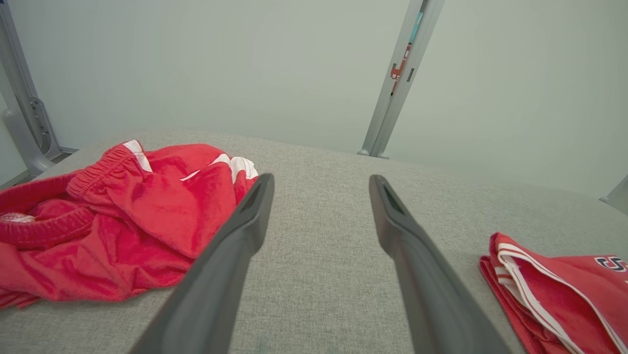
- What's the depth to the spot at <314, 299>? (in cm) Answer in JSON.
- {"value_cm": 19.1}
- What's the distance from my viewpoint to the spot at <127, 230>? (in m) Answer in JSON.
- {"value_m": 0.190}
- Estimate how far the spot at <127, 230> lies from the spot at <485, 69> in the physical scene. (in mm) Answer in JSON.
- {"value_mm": 821}
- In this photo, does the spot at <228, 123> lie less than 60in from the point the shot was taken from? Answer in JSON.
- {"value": true}
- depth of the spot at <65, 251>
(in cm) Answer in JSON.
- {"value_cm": 16.3}
